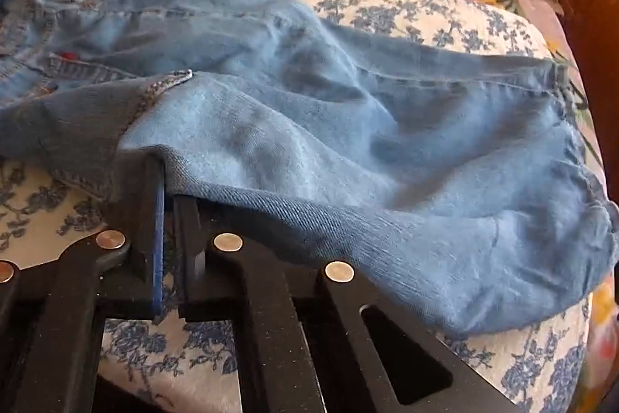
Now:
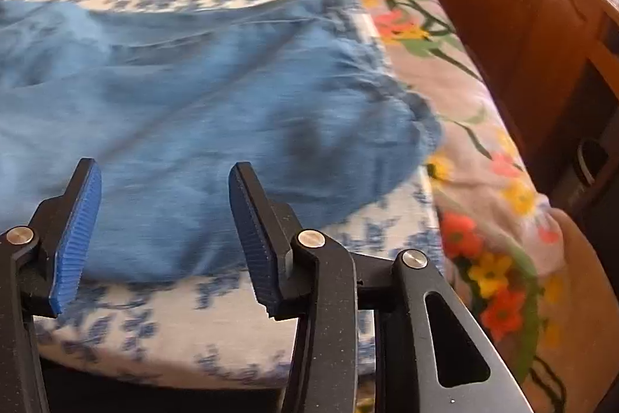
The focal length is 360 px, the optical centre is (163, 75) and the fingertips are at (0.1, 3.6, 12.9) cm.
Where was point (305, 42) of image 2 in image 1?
[543, 119]
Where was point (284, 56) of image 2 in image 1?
[531, 131]
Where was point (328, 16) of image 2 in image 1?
[555, 92]
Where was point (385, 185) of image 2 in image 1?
[589, 286]
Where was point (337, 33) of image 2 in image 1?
[561, 115]
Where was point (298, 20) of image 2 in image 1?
[531, 90]
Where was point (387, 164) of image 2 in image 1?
[593, 266]
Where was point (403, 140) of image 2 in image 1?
[604, 248]
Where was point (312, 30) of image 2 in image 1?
[546, 106]
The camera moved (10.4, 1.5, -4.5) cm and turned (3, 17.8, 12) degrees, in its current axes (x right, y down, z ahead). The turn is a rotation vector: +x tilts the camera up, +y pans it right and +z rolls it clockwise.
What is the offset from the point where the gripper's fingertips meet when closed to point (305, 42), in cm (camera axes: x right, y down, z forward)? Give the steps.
Same point in image 1: (543, 119)
Lens distortion: too large to triangulate
Depth ≈ 26.3 cm
Right of the camera ≈ 11.0 cm
Down from the camera ≈ -2.6 cm
From the fingertips = (right, down, depth) - fingertips = (11.0, -2.6, 26.3) - (0.1, 3.6, 12.9) = (10.9, -6.2, 13.4) cm
If I closed now, would that point be between the fingertips? no
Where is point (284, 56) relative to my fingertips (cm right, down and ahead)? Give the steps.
Same point in image 1: (531, 131)
Lens distortion: too large to triangulate
Depth ≈ 25.3 cm
Right of the camera ≈ 8.8 cm
Down from the camera ≈ -1.4 cm
From the fingertips = (right, down, depth) - fingertips = (8.8, -1.4, 25.3) - (0.1, 3.6, 12.9) = (8.7, -5.0, 12.4) cm
If I closed now, would that point be between the fingertips? no
